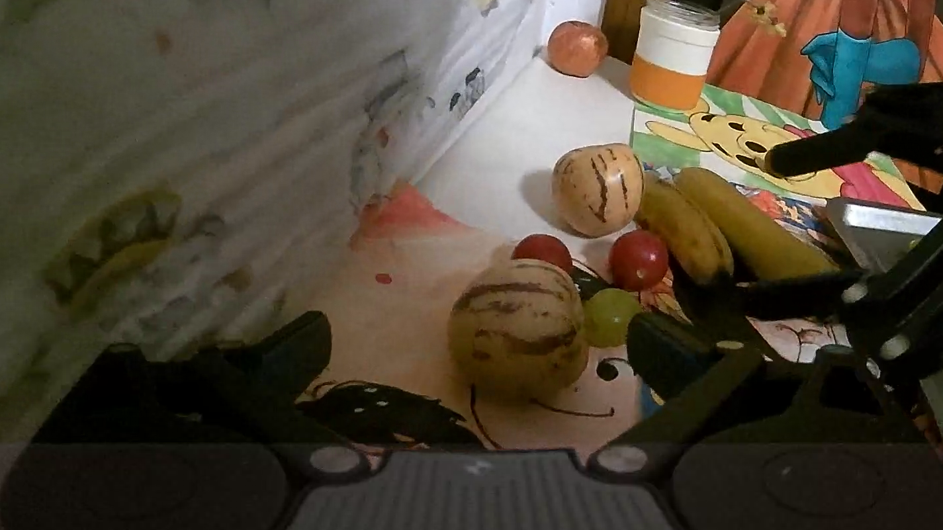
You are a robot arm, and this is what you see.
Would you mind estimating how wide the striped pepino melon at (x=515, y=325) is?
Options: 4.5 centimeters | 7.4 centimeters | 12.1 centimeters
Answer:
4.5 centimeters
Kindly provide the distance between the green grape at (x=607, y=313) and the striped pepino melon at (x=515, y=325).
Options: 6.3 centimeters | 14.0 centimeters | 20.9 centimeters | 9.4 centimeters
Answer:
6.3 centimeters
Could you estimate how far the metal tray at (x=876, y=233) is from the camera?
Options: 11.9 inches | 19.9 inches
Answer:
11.9 inches
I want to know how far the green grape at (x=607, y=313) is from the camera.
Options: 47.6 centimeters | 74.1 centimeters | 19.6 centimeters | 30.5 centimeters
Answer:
19.6 centimeters
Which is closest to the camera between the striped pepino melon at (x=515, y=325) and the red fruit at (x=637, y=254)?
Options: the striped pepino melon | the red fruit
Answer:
the striped pepino melon
